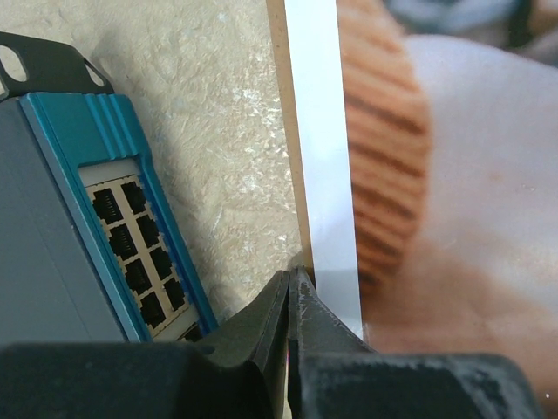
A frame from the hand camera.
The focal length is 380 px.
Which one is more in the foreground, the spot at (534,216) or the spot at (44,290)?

spot at (534,216)

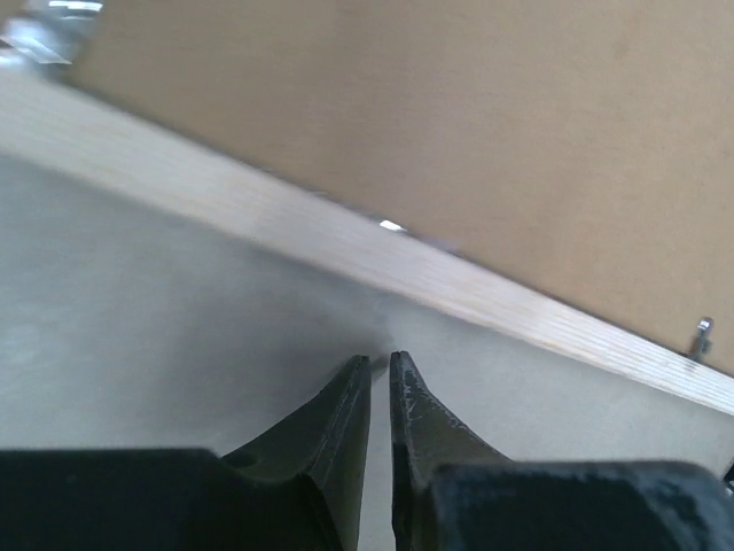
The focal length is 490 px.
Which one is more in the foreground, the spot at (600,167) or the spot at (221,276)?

spot at (221,276)

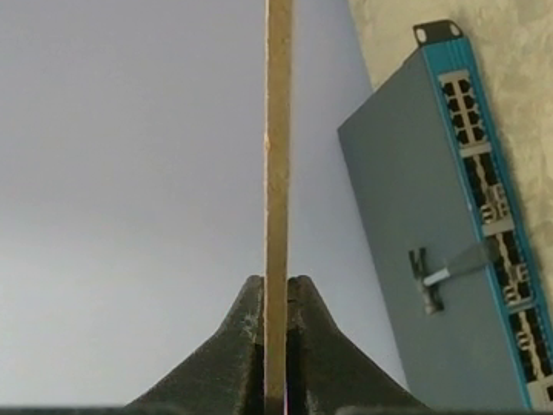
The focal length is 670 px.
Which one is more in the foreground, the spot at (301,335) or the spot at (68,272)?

spot at (301,335)

